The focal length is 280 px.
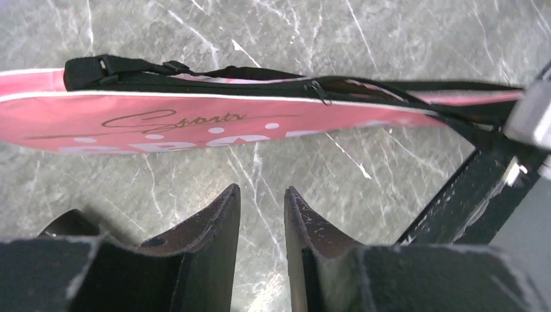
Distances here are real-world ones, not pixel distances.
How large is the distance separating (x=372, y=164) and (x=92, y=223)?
438 millimetres

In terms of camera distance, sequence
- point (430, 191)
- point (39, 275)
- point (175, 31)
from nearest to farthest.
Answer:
point (39, 275), point (175, 31), point (430, 191)

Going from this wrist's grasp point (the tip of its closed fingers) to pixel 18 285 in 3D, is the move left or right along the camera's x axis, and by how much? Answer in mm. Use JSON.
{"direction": "left", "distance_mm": 23}

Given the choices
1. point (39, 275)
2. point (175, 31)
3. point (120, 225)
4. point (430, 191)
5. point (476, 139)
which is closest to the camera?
point (39, 275)

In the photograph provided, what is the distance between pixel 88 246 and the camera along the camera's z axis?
0.034 m

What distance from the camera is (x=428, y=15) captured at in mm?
507

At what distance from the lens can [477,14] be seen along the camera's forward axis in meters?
0.518

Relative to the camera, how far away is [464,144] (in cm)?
49.6

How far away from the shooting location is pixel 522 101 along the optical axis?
19.4cm

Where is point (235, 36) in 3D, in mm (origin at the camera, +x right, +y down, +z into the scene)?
(-65, -201, 464)

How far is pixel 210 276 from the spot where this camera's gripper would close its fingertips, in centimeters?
7.5

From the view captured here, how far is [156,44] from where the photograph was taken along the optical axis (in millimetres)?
448

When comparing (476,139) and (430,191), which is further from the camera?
(430,191)

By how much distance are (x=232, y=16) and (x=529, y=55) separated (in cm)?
55.6

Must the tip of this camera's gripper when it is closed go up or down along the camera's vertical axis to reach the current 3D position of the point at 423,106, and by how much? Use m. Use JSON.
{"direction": "up", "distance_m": 0.075}

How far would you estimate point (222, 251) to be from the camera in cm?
9.4

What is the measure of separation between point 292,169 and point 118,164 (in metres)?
0.271

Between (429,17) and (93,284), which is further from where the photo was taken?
(429,17)

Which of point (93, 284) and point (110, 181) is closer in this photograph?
point (93, 284)

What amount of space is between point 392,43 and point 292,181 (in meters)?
0.304

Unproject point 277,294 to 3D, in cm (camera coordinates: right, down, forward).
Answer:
(0.4, 21.5, 44.1)

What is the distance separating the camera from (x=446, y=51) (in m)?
0.505

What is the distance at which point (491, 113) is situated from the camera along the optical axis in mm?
261

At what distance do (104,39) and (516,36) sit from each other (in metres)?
0.732

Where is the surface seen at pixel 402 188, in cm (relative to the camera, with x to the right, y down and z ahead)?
(21.8, 5.2, 47.7)

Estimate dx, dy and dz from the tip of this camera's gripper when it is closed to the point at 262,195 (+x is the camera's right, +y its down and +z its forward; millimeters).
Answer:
(-14, 44, 300)

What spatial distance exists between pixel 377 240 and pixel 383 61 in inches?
12.11
